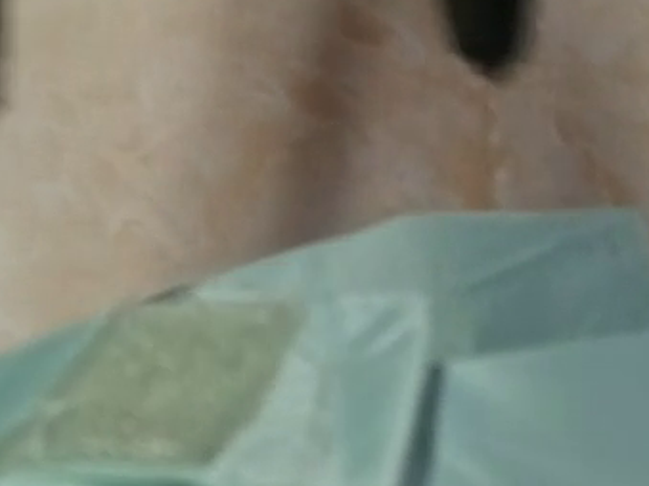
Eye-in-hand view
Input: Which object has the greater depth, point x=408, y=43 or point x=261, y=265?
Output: point x=408, y=43
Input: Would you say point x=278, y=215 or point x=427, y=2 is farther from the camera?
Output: point x=427, y=2
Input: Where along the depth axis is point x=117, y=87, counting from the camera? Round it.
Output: 31 cm
